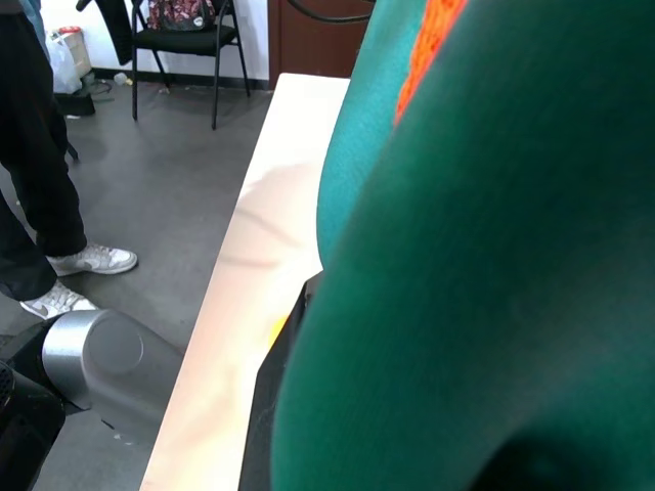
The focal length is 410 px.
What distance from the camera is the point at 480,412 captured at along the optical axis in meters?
0.066

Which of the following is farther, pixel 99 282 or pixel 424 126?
pixel 99 282

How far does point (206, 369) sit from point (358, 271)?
270 millimetres

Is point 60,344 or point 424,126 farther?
point 60,344

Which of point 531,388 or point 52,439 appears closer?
point 531,388

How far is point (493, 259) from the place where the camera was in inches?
2.46

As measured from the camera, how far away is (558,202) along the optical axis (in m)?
0.061

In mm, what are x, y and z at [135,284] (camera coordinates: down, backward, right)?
(128, -1267, -587)

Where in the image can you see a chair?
(185, 46)

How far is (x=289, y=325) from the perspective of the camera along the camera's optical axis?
8.8 centimetres

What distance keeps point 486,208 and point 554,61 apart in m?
0.022

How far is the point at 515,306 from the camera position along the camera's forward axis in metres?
0.063

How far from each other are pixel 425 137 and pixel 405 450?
50 mm

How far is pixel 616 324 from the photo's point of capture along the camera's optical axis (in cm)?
6.3

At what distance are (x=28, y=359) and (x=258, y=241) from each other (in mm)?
203

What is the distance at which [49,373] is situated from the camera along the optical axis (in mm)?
320

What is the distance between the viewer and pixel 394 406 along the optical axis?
6.4 centimetres

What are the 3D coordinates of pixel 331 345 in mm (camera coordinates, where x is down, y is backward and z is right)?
(17, -68, 2)
